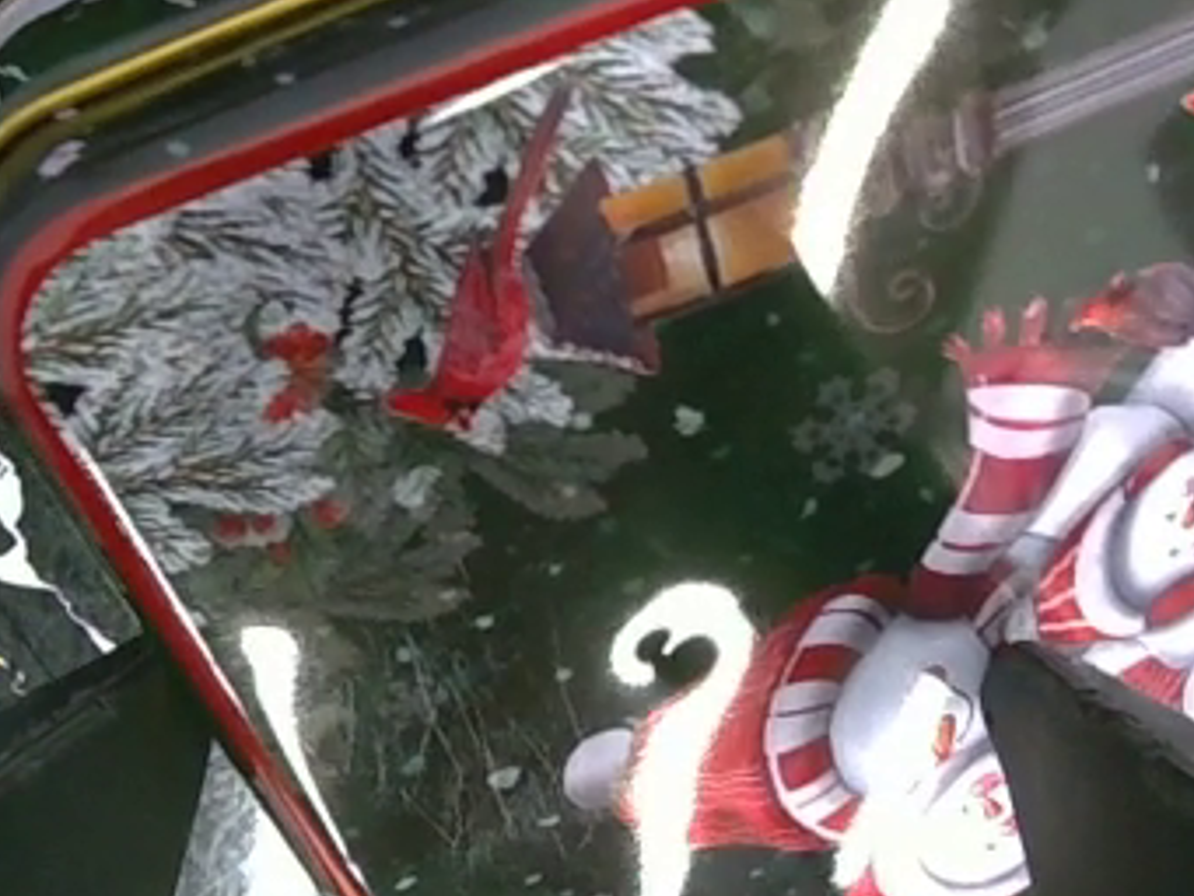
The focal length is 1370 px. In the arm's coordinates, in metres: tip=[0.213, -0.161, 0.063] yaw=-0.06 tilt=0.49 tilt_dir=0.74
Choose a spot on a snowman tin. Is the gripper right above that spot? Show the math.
Snowman tin: at (1066, 190)
Where the gripper would land: (607, 676)
Gap right in the image ≈ 0.037 m
Gap up in the image ≈ 0.056 m
Image right, in the arm's axes = (cos(yaw), sin(yaw)) = (cos(-0.06), sin(-0.06)) = (0.998, -0.060)
Image up, in the arm's axes = (-sin(yaw), cos(yaw)) = (0.060, 0.998)
Move = gap right × image right + gap up × image up = 0.037 × (0.998, -0.060) + 0.056 × (0.060, 0.998) = (0.040, 0.054) m
Target = tip + move = (0.213, -0.161) + (0.040, 0.054) = (0.253, -0.107) m
Length of the move = √(0.040² + 0.054²) = 0.067 m
Lined up (within 0.02 m)? 0.067 ≥ 0.02, so no
